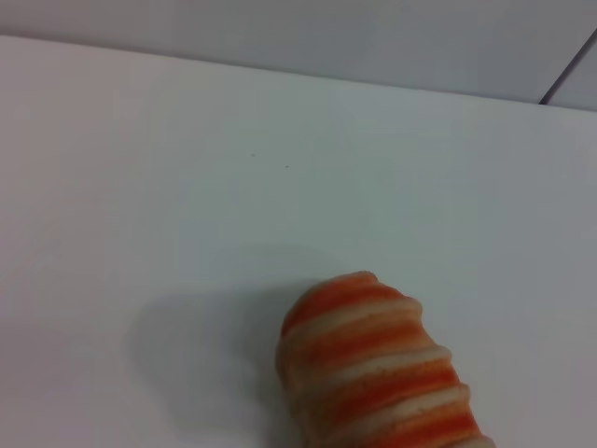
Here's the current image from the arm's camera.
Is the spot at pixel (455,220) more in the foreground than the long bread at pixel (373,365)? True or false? false
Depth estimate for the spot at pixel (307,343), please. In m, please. That's 0.218 m.
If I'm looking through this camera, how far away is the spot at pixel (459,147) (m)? The spot at pixel (459,147) sits about 0.368 m away.
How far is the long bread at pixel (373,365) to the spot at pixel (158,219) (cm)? Around 14.7 cm, point to point.
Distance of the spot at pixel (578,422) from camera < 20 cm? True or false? false
